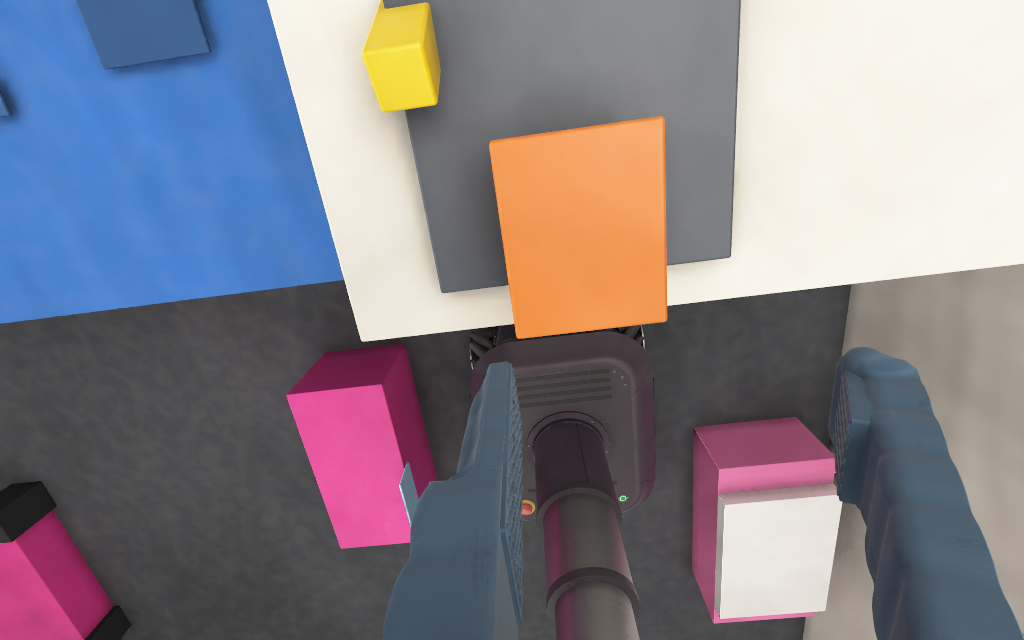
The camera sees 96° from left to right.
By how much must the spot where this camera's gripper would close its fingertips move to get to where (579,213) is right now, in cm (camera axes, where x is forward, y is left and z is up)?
(2.2, -3.0, 8.4)

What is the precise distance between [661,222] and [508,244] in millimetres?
74

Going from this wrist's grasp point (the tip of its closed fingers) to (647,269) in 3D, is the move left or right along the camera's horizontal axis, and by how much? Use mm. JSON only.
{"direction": "right", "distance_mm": 65}

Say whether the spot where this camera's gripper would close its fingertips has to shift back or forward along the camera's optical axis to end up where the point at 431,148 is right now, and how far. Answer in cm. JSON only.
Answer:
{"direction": "forward", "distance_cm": 7.5}

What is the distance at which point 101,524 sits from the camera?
1473mm

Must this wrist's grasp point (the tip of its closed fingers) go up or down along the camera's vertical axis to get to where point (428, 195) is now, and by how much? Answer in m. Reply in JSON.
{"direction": "up", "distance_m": 0.110}

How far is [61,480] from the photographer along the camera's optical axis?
1.411 m

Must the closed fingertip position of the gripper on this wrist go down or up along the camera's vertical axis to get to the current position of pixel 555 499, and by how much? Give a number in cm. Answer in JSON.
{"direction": "down", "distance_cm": 30.0}

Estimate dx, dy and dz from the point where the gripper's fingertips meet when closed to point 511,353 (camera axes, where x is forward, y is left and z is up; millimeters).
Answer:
(843, 4, -42)

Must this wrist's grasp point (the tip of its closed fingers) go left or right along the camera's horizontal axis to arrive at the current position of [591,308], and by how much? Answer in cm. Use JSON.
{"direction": "right", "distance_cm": 3.8}

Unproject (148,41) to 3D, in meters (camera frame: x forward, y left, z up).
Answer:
(0.509, 0.399, 0.306)

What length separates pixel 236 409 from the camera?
130.7cm

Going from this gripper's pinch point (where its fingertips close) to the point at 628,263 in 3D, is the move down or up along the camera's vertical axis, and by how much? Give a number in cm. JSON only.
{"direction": "up", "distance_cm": 6.1}

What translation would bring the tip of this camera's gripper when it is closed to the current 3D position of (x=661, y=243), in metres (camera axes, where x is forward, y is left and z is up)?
(0.026, -0.070, 0.071)

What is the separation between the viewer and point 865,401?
0.142m

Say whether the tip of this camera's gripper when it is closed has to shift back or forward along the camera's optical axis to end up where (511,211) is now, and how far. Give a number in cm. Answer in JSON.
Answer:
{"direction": "forward", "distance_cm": 2.2}

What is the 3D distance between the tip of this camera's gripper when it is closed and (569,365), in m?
0.831

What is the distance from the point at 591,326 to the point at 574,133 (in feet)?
0.312

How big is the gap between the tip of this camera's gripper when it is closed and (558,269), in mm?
70

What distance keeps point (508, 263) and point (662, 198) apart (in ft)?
0.261
